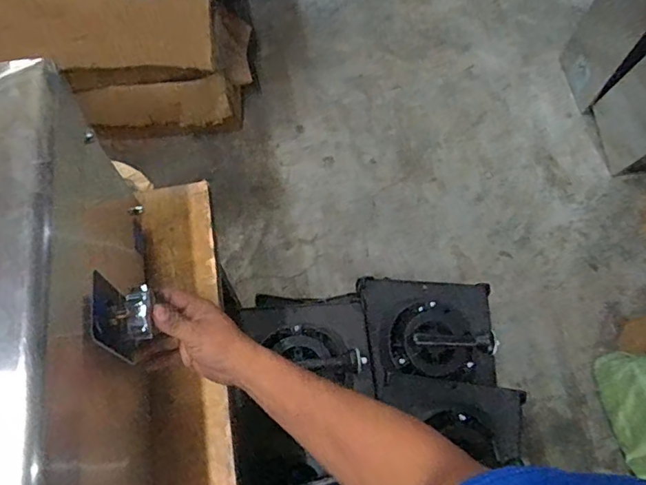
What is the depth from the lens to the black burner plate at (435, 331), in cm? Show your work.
Opposite edges: (367, 334), (494, 335)
True span parallel to the image plane ≈ 27.8 cm
Apparent span = √((494 − 367)² + (335 − 334)²) = 127 px
Focal length ≈ 490 px
Depth = focal length × true span ÷ apparent span = 490 × 27.8 ÷ 127 = 107.3 cm
